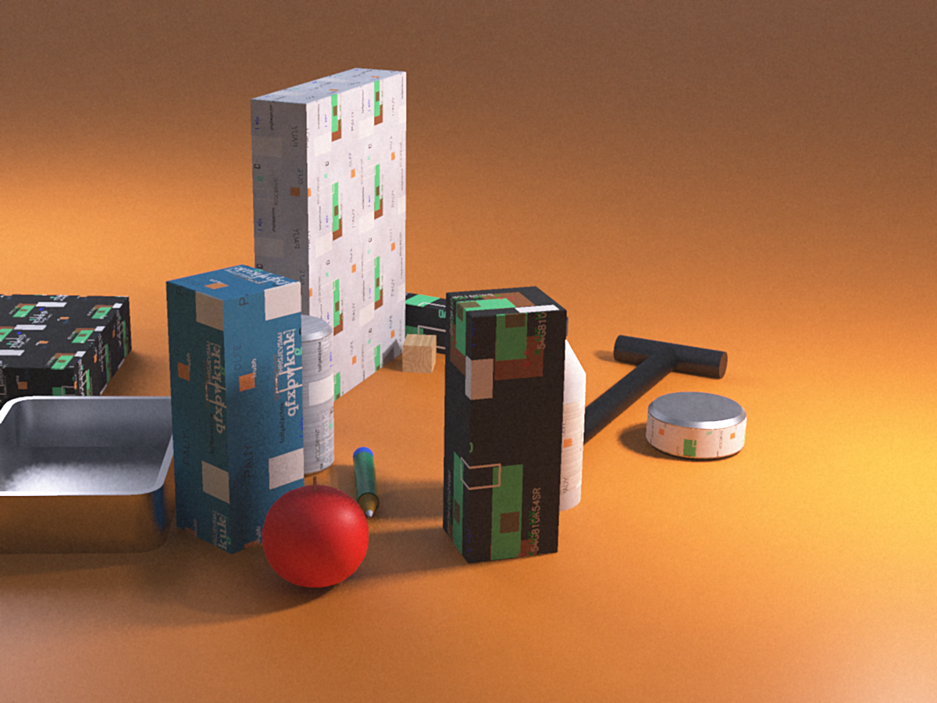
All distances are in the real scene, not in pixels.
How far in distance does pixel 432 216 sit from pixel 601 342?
58.4cm

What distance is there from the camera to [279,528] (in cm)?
107.9

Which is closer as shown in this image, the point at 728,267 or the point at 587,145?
the point at 728,267

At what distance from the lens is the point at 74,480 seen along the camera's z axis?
1273 mm

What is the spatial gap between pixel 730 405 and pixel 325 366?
1.174 ft

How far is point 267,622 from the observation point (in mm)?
1059

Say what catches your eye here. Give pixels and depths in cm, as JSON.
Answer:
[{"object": "box", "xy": [234, 400], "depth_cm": 112.3}]

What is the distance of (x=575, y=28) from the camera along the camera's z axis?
429.4cm

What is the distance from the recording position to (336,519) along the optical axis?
1.079m

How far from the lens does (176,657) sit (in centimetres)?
101.2

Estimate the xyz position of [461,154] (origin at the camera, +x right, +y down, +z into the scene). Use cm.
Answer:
(-1.2, -32.4, 260.0)

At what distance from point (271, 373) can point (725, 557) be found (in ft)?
1.177

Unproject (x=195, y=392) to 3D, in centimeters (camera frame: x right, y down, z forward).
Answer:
(-19.7, 3.0, 114.2)

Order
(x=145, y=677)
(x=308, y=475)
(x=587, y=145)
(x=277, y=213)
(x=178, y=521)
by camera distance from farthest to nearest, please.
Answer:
(x=587, y=145) → (x=277, y=213) → (x=308, y=475) → (x=178, y=521) → (x=145, y=677)

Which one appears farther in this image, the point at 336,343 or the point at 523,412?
the point at 336,343

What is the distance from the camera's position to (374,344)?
1.536 meters

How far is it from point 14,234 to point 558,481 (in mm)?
1132

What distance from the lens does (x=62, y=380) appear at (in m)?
1.373
